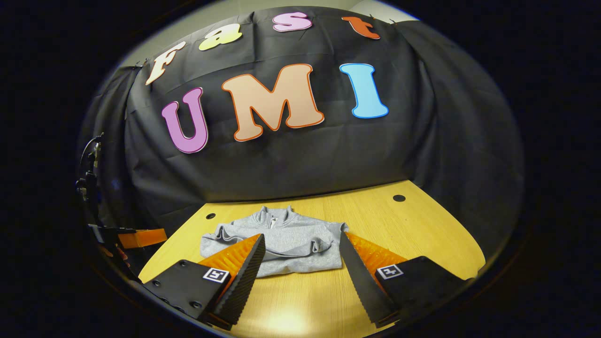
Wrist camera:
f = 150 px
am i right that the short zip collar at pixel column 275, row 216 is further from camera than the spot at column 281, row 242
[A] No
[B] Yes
B
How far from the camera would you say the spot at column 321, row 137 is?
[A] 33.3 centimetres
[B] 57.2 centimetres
B
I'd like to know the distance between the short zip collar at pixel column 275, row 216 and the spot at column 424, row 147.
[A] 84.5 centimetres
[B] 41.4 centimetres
A
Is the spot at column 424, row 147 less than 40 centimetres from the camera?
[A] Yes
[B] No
B
